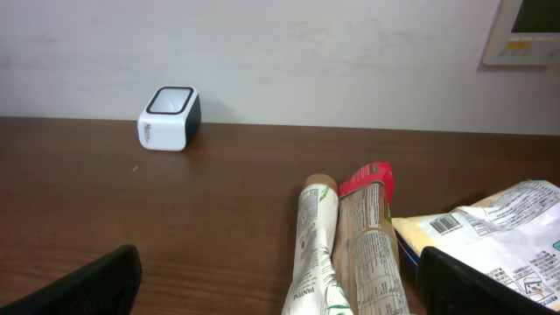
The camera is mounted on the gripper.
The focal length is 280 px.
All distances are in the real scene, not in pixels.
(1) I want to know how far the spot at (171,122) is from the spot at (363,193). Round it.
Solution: Best guess: 14 inches.
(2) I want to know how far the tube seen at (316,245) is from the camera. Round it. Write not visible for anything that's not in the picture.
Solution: Maybe 10 inches.
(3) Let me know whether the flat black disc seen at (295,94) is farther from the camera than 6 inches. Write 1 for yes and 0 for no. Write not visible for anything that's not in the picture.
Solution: not visible
